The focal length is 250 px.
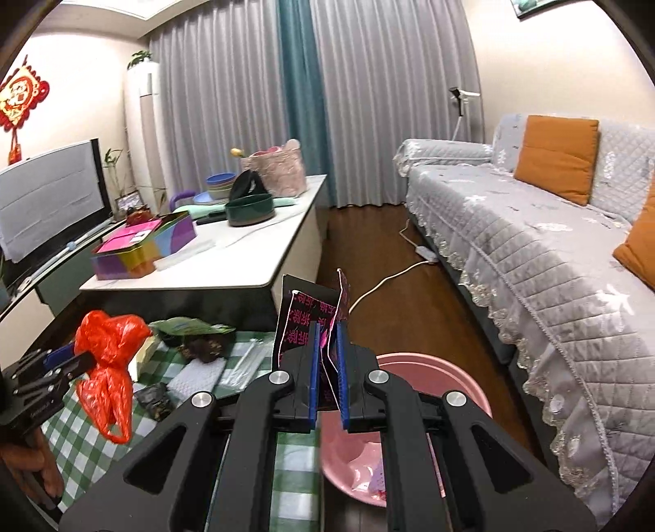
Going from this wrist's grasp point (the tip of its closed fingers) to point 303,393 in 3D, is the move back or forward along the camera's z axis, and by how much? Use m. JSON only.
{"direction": "back", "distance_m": 0.053}

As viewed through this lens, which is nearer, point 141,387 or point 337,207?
point 141,387

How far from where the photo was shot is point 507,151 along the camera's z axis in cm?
119.2

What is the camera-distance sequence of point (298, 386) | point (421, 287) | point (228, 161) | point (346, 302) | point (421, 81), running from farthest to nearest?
point (228, 161), point (421, 81), point (421, 287), point (346, 302), point (298, 386)

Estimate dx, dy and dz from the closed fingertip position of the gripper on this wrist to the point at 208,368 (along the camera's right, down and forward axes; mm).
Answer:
(-180, 113, 197)

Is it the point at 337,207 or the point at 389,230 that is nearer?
the point at 389,230

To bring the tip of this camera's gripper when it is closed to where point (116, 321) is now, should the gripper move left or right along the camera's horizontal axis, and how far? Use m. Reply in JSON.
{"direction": "left", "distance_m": 0.217}

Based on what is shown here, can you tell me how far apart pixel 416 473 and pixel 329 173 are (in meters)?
2.226

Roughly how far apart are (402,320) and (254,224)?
594 millimetres

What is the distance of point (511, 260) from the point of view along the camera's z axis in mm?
489

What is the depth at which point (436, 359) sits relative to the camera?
1.168 ft

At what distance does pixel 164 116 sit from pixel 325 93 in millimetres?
1476

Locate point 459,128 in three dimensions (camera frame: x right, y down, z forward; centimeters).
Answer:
(111.3, -117.8, 166.2)

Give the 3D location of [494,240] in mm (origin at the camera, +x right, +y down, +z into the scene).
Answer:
(451, -77, 568)

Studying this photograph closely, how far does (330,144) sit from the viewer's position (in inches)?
76.76

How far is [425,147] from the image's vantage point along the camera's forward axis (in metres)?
1.417

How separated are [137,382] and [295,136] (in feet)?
6.645

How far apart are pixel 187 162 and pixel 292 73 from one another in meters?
1.289

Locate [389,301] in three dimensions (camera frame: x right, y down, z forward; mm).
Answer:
(247, 129, 967)

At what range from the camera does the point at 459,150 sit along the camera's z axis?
139.8 cm

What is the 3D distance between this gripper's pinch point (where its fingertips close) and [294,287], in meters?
0.033

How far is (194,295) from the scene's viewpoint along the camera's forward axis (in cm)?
39.0

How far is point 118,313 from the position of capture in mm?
449

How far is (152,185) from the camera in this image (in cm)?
165.1

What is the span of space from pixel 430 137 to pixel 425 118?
0.179 meters

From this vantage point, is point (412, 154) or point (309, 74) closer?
point (412, 154)

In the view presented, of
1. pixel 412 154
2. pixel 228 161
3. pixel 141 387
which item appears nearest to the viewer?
pixel 141 387
